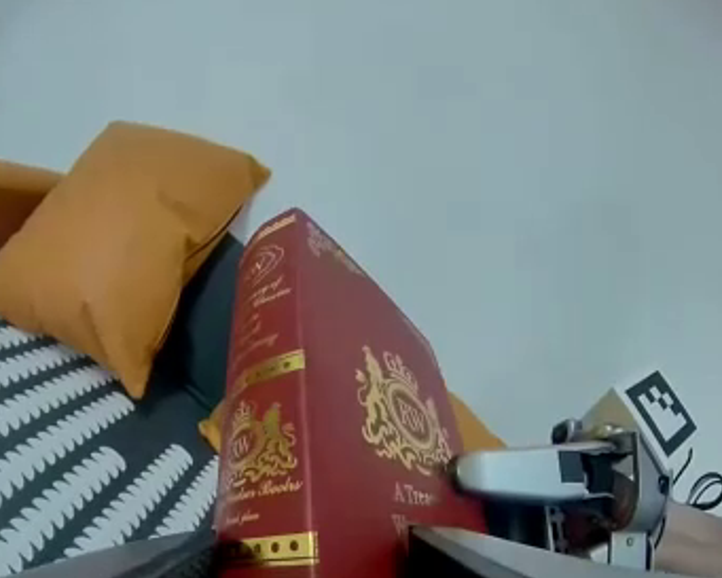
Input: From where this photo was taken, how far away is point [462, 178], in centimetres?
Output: about 69 centimetres
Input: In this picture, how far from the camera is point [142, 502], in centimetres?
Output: about 29 centimetres
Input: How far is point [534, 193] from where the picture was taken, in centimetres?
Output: about 69 centimetres
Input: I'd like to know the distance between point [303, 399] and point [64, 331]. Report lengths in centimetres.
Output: about 48 centimetres
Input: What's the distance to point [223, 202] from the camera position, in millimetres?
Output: about 582 millimetres
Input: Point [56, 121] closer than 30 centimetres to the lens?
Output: no
